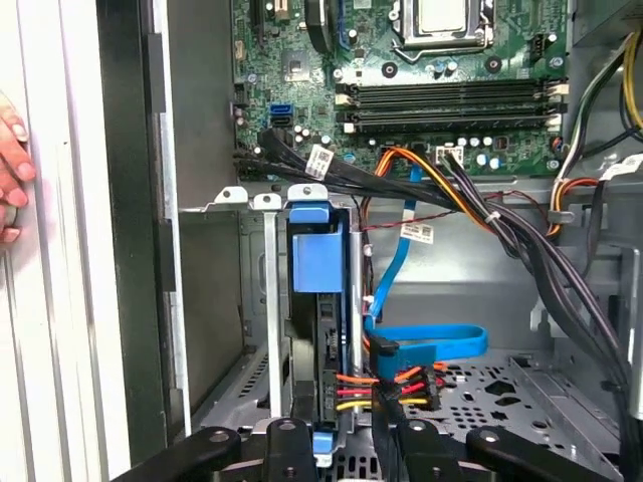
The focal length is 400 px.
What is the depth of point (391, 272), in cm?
27.0
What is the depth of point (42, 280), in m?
0.373
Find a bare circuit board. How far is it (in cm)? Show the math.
Pixel: (483, 99)
Edges: (235, 87), (566, 87)
Size in pixels = 566 - 235 = 331 px
Actual size ≈ 23.7 cm
Distance = focal length · actual size / size in pixels = 400 · 23.7 / 331 = 28.6 cm
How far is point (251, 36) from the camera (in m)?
0.308
